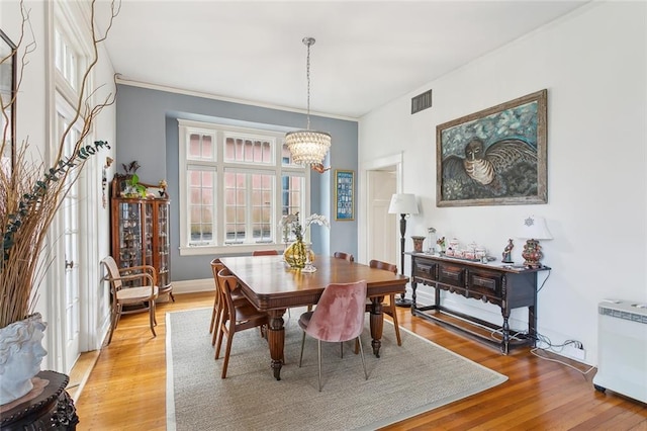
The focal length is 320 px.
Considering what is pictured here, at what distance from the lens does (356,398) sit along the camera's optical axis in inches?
90.1

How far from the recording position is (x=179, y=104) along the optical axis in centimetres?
488

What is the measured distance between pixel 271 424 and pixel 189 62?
156 inches

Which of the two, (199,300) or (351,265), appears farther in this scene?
(199,300)

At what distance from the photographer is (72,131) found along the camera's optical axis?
2.79 m

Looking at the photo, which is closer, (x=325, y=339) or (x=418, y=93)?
(x=325, y=339)

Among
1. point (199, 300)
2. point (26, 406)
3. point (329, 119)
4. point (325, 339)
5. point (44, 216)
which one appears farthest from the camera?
point (329, 119)

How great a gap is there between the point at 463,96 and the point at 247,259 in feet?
11.0

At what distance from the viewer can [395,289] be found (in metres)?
2.73

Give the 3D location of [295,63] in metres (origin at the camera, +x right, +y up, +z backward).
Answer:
(-0.34, 1.87, -3.96)

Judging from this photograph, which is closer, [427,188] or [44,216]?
[44,216]

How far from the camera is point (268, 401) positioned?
2.25 metres

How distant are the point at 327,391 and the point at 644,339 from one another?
223 cm

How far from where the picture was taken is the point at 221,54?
374cm

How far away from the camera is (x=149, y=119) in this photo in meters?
4.66

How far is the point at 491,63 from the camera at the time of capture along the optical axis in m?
3.68

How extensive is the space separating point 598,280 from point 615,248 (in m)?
0.31

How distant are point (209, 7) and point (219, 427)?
10.9ft

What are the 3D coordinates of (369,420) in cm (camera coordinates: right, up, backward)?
(29, -130, -205)

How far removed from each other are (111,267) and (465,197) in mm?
4126

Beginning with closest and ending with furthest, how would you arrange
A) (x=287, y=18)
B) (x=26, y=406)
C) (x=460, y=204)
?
(x=26, y=406)
(x=287, y=18)
(x=460, y=204)

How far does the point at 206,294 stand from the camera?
5.18 m

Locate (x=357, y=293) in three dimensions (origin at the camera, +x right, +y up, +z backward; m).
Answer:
(0.25, -0.58, -2.39)
